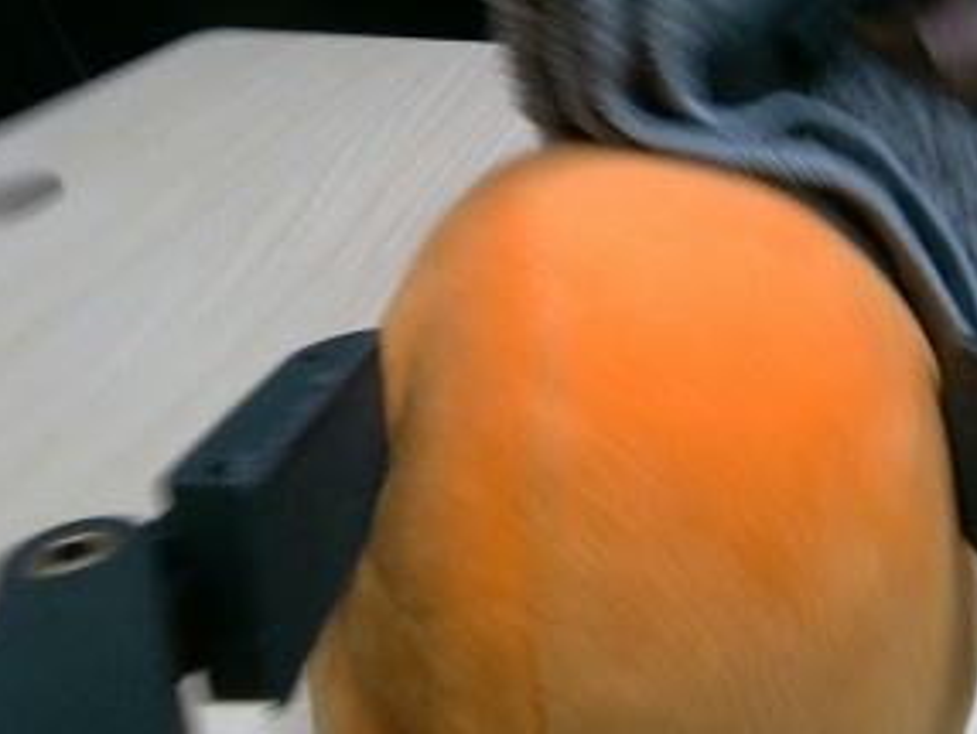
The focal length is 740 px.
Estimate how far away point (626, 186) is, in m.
0.110
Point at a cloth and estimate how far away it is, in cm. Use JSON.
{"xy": [606, 83], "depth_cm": 11.0}
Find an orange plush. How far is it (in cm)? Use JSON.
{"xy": [667, 558], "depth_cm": 7.7}
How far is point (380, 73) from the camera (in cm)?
47.8
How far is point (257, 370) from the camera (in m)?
0.264
